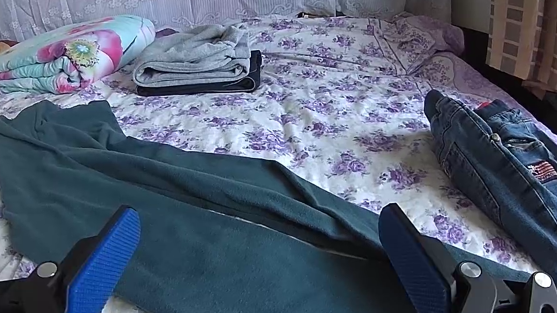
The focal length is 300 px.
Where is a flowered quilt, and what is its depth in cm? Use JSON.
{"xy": [68, 58], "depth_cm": 53.7}
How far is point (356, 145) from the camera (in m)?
0.388
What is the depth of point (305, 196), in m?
0.271
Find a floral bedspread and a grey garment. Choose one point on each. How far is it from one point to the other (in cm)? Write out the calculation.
Floral bedspread: at (334, 109), depth: about 50.4 cm
Grey garment: at (208, 54), depth: about 55.9 cm
Offset across the image: about 25.2 cm
Depth offset = 55.9 - 50.4 = 5.5 cm
Total distance = sqrt(offset across the image^2 + depth offset^2) = sqrt(25.2^2 + 5.5^2) = 25.8 cm
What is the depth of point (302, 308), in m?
0.166
